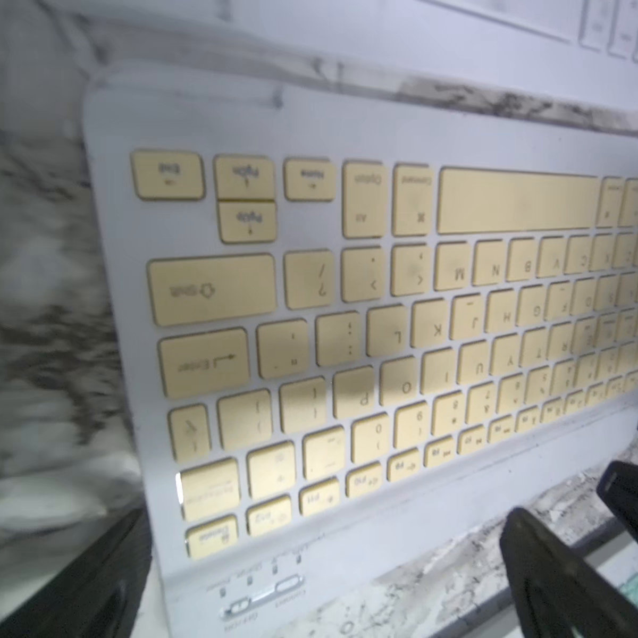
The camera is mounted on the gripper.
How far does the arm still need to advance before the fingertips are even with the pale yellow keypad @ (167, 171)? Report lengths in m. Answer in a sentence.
The axial distance from the jaws to the pale yellow keypad @ (167, 171) is 0.019m.
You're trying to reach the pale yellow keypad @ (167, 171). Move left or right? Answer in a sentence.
The pale yellow keypad @ (167, 171) is positioned to the gripper's left.
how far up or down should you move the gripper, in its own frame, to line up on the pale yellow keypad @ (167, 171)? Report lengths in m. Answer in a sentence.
Viewed through the wrist-mounted camera, the pale yellow keypad @ (167, 171) is displaced vertically from the gripper's boresight by 0.081m up.
